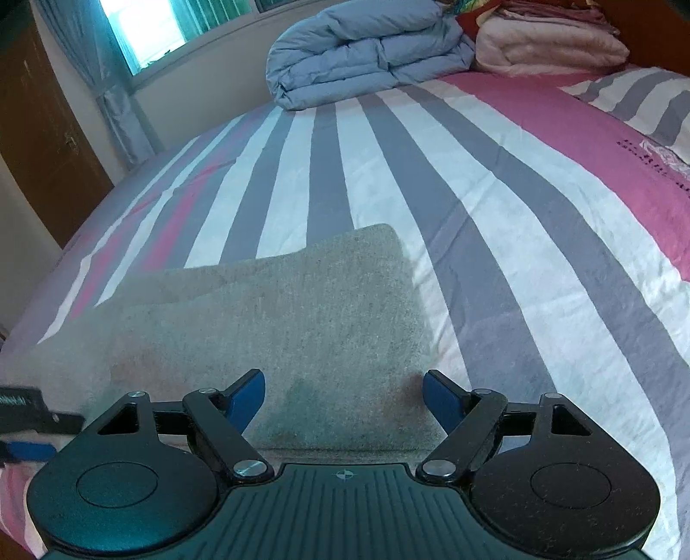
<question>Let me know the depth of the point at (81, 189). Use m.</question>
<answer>1.421</answer>
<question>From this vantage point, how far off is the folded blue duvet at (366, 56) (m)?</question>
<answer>0.620</answer>
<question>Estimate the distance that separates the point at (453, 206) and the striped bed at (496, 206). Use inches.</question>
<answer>1.6</answer>
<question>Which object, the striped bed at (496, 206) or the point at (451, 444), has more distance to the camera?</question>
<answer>striped bed at (496, 206)</answer>
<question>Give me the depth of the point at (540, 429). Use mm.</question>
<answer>66</answer>
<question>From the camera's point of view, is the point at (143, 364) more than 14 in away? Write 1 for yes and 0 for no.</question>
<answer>0</answer>
